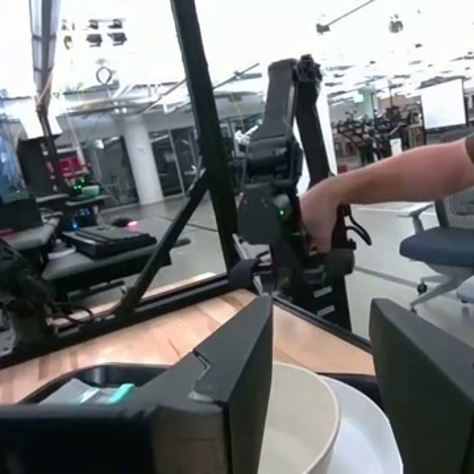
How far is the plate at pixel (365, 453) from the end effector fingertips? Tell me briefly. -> About 0.287 m.
